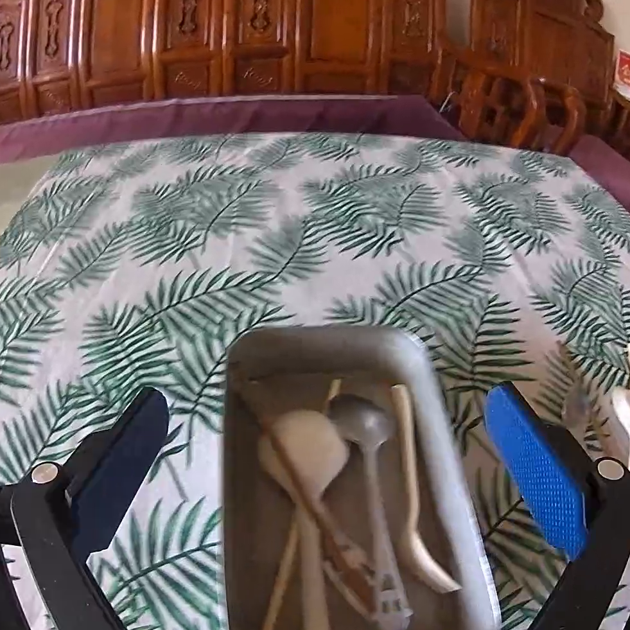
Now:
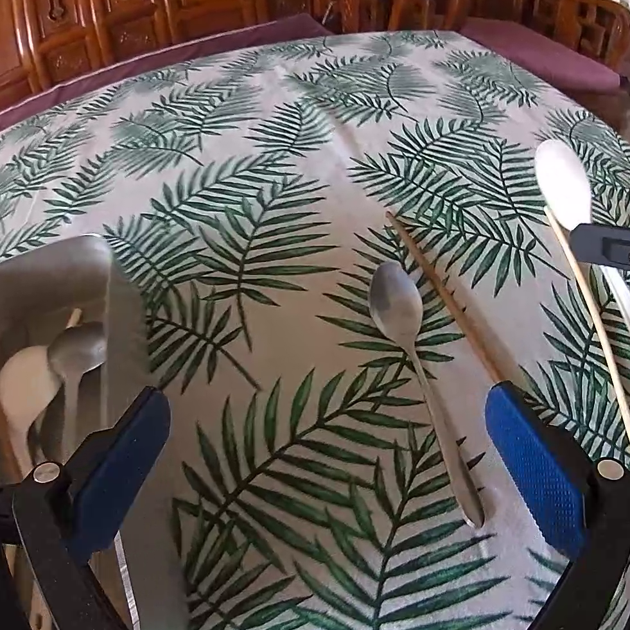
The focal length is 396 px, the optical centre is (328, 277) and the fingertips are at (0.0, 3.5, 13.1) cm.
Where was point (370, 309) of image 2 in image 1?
[563, 416]
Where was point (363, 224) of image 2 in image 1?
[546, 347]
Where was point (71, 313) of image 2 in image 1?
[330, 382]
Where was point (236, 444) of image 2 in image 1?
[486, 502]
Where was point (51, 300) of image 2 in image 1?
[314, 368]
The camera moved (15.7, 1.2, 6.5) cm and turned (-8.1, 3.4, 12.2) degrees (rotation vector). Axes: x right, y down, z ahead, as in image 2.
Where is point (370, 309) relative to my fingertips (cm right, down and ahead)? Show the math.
In image 1: (563, 416)
Lens distortion: too large to triangulate
Estimated depth ≈ 21.5 cm
Right of the camera = (x - centre x) × depth / focal length = (370 - 328) × 21.5 / 396 = 2.3 cm
Down from the camera = (y - centre y) × depth / focal length = (309 - 277) × 21.5 / 396 = 1.7 cm
Offset = (right, down, depth) - fingertips = (2.3, 1.7, 21.5) - (0.0, 3.5, 13.1) = (2.3, -1.8, 8.4) cm
Between the fingers? no
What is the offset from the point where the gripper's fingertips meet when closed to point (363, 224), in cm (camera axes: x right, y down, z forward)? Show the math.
In image 1: (546, 347)
Lens distortion: too large to triangulate
Estimated depth ≈ 25.9 cm
Right of the camera = (x - centre x) × depth / focal length = (363 - 328) × 25.9 / 396 = 2.3 cm
Down from the camera = (y - centre y) × depth / focal length = (224 - 277) × 25.9 / 396 = -3.5 cm
Offset = (right, down, depth) - fingertips = (2.3, -3.5, 25.9) - (0.0, 3.5, 13.1) = (2.3, -7.0, 12.8) cm
Between the fingers? no
